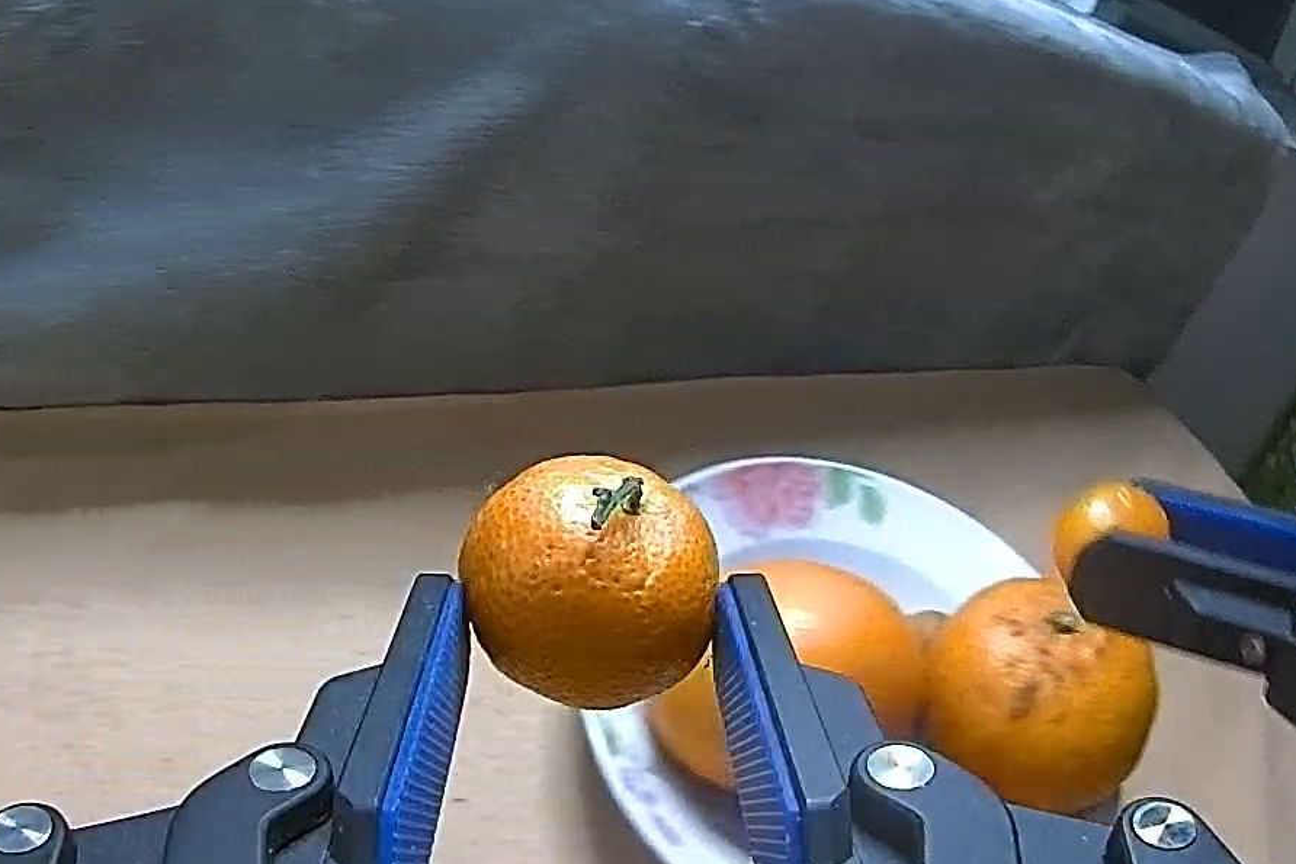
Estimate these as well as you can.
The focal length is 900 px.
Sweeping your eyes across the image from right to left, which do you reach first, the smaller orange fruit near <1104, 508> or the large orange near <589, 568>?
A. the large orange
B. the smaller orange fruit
B
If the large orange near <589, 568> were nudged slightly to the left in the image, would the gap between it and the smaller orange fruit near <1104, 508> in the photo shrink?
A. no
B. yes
A
